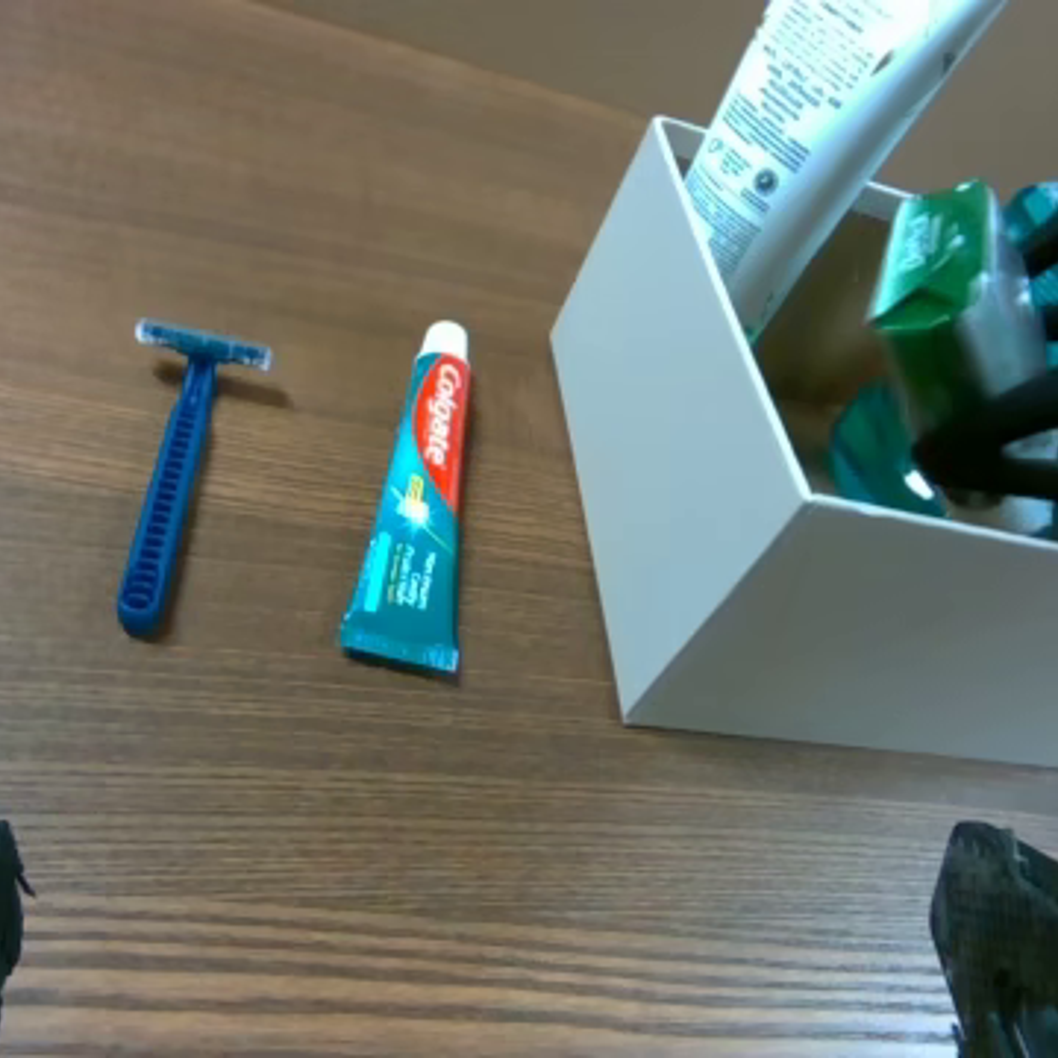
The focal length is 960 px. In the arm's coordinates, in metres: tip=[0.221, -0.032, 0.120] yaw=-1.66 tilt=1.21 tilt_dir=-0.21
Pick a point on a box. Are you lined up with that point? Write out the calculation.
Box: pixel (824, 618)
Going straight down, the gripper lands: below the image
Gap right in the image ≈ 0.117 m
Gap up in the image ≈ 0.112 m
Image right, in the arm's axes = (cos(yaw), sin(yaw)) = (cos(-1.66), sin(-1.66)) = (-0.089, -0.996)
Image up, in the arm's axes = (-sin(yaw), cos(yaw)) = (0.996, -0.089)
Move = gap right · image right + gap up · image up = 0.117 · (-0.089, -0.996) + 0.112 · (0.996, -0.089) = (0.101, -0.127) m
Goal = tip + move = (0.221, -0.032) + (0.101, -0.127) = (0.322, -0.159) m
Distance to move = √(0.101² + (-0.127)²) = 0.162 m
Lined up (within 0.02 m)? 0.162 ≥ 0.02, so no
